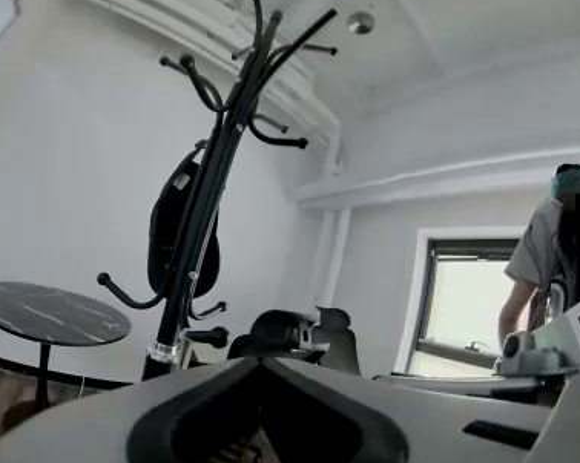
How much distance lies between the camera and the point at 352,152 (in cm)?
239.0

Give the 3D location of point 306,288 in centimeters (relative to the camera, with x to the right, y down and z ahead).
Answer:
(15.8, 54.0, 214.8)

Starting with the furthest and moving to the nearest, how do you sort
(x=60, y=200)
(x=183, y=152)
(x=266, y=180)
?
(x=266, y=180), (x=183, y=152), (x=60, y=200)

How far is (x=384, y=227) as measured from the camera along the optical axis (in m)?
2.024

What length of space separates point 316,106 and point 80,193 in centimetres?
207.2

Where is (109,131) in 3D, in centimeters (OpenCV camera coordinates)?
(-126.9, -75.5, 130.7)

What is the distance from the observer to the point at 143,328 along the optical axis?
136.0 cm

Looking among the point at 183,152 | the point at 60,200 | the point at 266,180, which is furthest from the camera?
the point at 266,180

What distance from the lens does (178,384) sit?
71 mm

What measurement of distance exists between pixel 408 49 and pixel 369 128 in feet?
2.841

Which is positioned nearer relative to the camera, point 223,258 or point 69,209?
point 69,209

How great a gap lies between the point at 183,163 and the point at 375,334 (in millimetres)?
1863

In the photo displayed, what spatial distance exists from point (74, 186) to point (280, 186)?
176.8cm

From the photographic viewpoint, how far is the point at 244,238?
1.999 meters

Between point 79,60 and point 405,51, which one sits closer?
point 79,60

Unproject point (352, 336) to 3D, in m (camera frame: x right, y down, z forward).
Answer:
(0.483, 0.785, 1.647)

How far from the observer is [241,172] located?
6.694ft

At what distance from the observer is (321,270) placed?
2.141m

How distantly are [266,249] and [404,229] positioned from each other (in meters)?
1.227

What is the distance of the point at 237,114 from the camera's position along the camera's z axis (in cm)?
35.4

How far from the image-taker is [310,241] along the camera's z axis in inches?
91.10

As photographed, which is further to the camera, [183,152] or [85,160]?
[183,152]

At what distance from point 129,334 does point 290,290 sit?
57.11 inches
